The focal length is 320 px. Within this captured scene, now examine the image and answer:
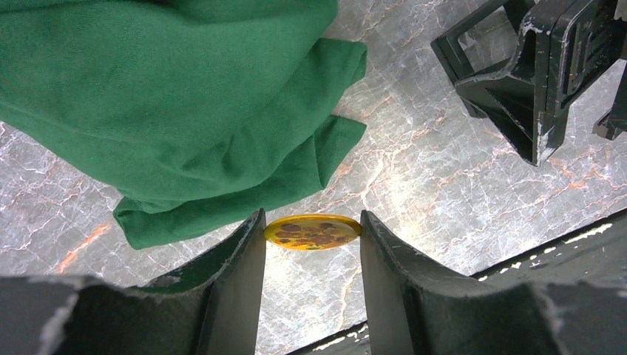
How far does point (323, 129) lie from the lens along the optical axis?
0.758 ft

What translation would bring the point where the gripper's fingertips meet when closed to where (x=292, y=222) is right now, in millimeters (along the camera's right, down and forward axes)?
(-8, -1, -24)

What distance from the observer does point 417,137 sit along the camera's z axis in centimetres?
25.3

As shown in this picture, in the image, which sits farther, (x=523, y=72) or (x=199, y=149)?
(x=199, y=149)

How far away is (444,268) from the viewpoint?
8.4 centimetres

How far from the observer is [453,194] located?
26.6 cm

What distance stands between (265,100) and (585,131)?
0.885 feet

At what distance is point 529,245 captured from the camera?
0.283 meters

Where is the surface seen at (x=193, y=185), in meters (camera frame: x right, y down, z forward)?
(-0.076, 0.004, 0.193)

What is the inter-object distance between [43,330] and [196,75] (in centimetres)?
14.3

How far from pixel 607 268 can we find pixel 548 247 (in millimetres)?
65

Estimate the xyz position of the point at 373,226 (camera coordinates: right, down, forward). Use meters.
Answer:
(0.021, 0.018, 0.120)

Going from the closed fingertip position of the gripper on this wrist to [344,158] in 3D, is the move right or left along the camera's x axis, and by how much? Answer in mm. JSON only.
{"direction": "right", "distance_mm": 22}

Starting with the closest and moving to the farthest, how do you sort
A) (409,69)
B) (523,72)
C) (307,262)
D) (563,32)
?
(563,32) < (523,72) < (409,69) < (307,262)

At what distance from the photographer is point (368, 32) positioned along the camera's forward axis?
233mm

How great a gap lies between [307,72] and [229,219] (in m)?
0.113

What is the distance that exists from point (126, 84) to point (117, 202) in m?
0.122

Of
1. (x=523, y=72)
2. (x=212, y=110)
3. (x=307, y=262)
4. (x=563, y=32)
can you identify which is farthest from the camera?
(x=307, y=262)

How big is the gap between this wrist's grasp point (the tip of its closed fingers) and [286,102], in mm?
78

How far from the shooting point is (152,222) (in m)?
0.219

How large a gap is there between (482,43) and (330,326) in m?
0.263

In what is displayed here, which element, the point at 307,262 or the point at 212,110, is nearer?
the point at 212,110

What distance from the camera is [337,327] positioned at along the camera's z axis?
11.02 inches

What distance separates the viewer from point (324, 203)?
0.256m

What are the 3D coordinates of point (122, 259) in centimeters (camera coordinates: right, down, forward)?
(-15.4, 6.3, 24.8)

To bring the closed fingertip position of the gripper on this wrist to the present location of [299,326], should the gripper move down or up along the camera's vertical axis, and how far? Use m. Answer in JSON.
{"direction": "down", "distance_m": 0.110}

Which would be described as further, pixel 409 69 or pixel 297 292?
pixel 297 292
